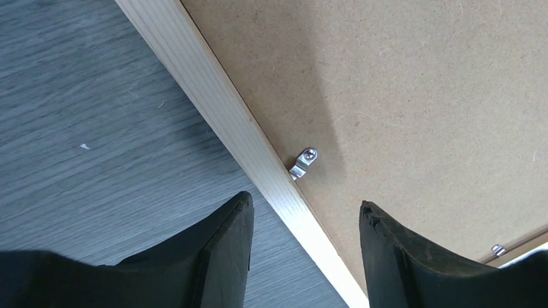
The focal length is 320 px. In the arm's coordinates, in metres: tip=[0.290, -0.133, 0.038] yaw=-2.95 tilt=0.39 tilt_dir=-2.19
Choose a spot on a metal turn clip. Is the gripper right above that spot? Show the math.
Metal turn clip: pixel (305, 163)
Going straight down, the gripper lands at: (295, 175)
Error right in the image ≈ 0.006 m
Error up in the image ≈ 0.006 m
Image right, in the arm's axes = (cos(yaw), sin(yaw)) = (cos(-2.95), sin(-2.95)) = (-0.982, -0.190)
Image up, in the arm's axes = (-sin(yaw), cos(yaw)) = (0.190, -0.982)
Move = error right × image right + error up × image up = 0.006 × (-0.982, -0.190) + 0.006 × (0.190, -0.982) = (-0.005, -0.007) m
Target = tip + move = (0.290, -0.133) + (-0.005, -0.007) = (0.285, -0.140) m
Distance to move = √((-0.005)² + (-0.007)²) = 0.009 m
Lined up (within 0.02 m)? 0.009 < 0.02, so yes
